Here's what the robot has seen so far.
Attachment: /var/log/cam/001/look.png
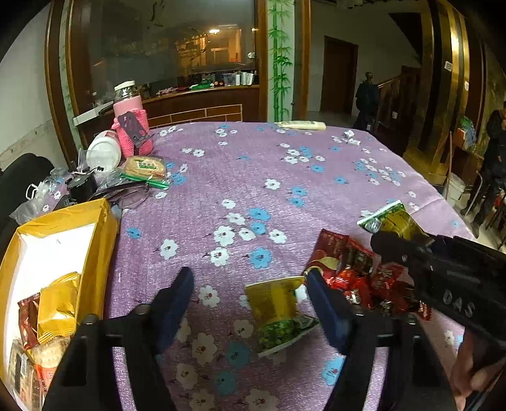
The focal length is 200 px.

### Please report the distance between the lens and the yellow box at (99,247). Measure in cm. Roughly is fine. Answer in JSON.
{"answer_cm": 15}

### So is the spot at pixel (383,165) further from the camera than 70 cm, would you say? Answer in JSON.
{"answer": false}

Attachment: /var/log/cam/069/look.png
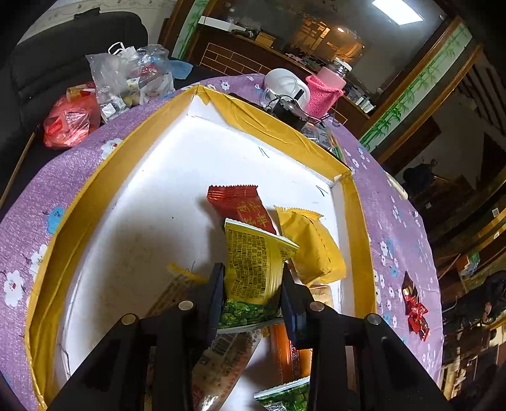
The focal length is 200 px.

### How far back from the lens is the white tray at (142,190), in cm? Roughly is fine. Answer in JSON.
{"answer_cm": 13}

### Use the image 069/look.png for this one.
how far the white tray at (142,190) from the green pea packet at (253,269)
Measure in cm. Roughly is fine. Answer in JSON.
{"answer_cm": 10}

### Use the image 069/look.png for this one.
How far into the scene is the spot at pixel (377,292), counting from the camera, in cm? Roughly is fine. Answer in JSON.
{"answer_cm": 20}

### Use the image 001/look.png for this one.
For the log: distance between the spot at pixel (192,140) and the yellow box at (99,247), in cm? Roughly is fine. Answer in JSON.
{"answer_cm": 35}

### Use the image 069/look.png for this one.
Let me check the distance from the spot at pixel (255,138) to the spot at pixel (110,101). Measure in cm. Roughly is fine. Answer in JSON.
{"answer_cm": 69}

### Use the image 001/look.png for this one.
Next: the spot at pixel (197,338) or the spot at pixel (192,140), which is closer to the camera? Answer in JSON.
{"answer": "spot at pixel (197,338)"}

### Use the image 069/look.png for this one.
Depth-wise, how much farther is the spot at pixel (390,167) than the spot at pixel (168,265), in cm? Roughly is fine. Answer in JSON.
{"answer_cm": 356}

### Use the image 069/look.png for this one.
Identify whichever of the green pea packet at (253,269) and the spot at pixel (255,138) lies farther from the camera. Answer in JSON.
{"answer": "spot at pixel (255,138)"}

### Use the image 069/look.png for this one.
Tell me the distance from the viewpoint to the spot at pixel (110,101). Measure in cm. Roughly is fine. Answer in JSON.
{"answer_cm": 49}

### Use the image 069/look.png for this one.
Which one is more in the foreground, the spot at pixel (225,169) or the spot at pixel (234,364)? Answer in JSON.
{"answer": "spot at pixel (234,364)"}

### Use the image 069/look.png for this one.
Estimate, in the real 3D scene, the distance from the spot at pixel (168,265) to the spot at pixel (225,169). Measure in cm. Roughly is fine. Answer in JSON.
{"answer_cm": 11}

